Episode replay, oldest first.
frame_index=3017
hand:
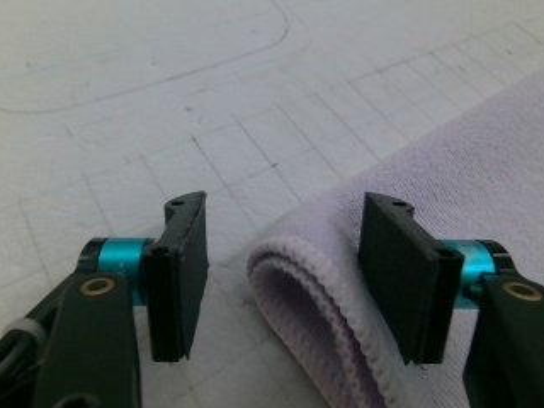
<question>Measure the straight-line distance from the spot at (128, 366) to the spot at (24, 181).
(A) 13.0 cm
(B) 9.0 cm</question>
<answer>(B)</answer>
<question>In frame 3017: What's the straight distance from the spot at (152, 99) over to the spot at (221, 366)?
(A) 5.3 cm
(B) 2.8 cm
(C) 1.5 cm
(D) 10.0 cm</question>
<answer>(D)</answer>
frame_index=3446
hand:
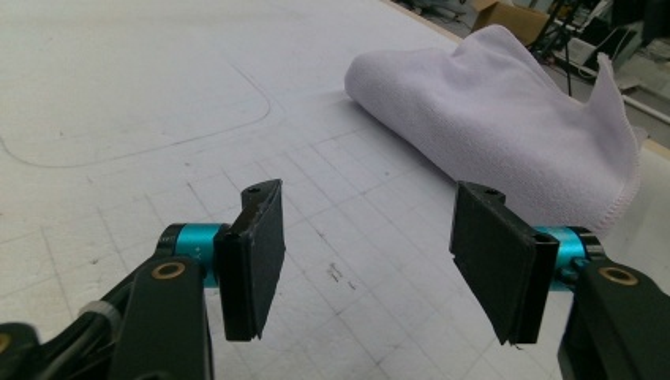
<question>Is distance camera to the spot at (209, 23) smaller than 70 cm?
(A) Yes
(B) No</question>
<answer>(A)</answer>
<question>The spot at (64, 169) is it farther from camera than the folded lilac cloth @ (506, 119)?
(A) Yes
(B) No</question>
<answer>(B)</answer>
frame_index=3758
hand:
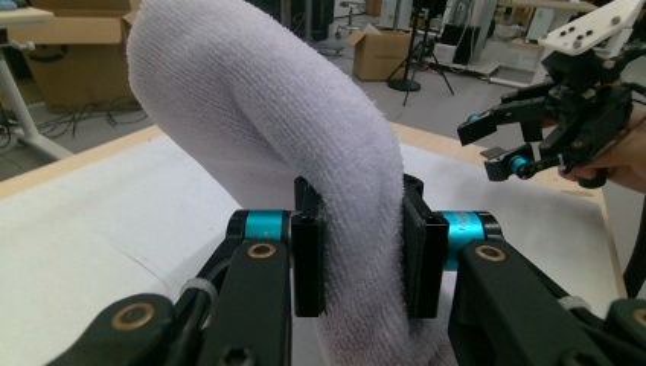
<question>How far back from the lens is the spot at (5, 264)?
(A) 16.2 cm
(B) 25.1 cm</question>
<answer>(B)</answer>
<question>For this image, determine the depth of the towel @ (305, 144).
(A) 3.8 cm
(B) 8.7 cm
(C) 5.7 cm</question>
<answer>(B)</answer>
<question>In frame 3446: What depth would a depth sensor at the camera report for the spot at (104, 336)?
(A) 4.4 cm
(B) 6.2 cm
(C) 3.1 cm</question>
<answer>(B)</answer>
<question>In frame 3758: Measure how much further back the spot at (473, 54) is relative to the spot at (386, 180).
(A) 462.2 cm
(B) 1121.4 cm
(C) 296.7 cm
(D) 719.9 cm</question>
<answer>(C)</answer>
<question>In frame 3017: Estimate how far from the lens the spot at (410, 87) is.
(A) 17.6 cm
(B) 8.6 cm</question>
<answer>(A)</answer>
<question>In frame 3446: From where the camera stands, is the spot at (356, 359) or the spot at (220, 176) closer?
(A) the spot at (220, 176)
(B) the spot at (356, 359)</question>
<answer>(B)</answer>
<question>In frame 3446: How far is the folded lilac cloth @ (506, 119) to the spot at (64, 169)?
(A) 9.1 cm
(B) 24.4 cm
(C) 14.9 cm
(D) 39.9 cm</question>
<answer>(B)</answer>
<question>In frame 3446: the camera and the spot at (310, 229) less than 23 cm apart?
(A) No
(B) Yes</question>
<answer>(B)</answer>
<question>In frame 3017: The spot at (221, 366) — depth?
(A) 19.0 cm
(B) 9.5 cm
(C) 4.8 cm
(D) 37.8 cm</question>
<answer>(B)</answer>
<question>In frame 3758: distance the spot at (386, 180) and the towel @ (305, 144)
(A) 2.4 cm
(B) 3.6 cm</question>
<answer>(A)</answer>
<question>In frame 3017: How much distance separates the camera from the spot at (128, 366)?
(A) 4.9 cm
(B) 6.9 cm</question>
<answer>(A)</answer>
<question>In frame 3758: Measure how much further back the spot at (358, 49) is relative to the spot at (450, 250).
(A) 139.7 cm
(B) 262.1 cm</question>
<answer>(B)</answer>
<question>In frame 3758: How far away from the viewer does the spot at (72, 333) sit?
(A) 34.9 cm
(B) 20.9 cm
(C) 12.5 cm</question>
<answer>(B)</answer>
